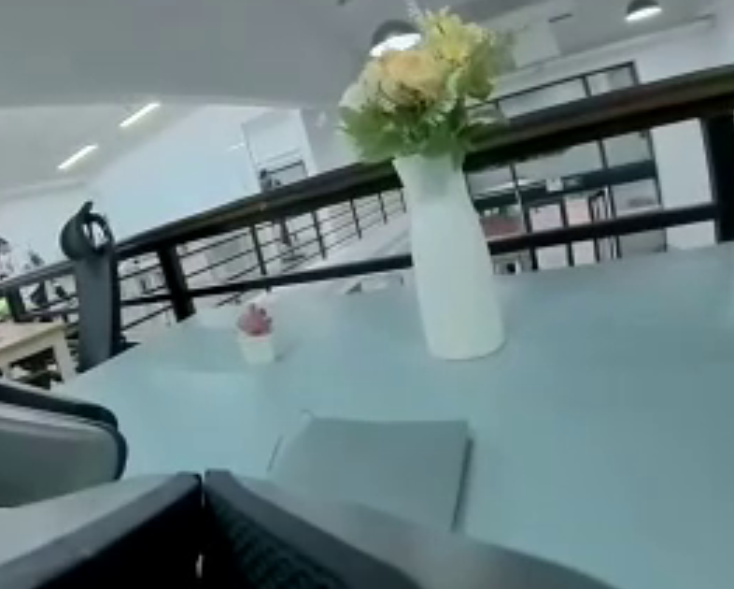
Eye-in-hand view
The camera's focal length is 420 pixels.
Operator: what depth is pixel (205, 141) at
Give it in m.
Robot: 5.444
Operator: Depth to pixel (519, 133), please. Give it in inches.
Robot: 31.7
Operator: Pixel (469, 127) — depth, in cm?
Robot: 44.1
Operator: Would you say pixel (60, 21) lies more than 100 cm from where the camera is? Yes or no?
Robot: yes
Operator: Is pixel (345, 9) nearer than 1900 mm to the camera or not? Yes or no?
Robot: no
